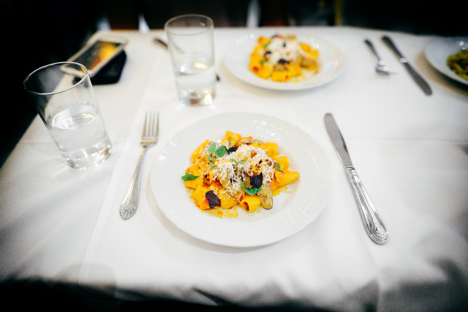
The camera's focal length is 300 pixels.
The second knife @ (408, 67) farther than the silver table knife @ (357, 186) by? A rough figure will do. Write numbers in words. Answer: Twenty-three centimetres
The spot at pixel (353, 47) farther than the silver fork @ (135, 180) by? A rough figure will do. Write numbers in words. Answer: Thirty centimetres
Can you tell how far the rigatoni pasta @ (237, 173) is from the camera? A rough figure will do. Write numbers in words. Answer: Forty centimetres
Distance of the white dinner plate @ (255, 220) from the lens? A rough figure will do. Write numbers in words. Answer: Thirty-seven centimetres
Give me the range from the camera to the spot at pixel (252, 194). A rough figure will do. Write numbers in words. Answer: Thirty-eight centimetres
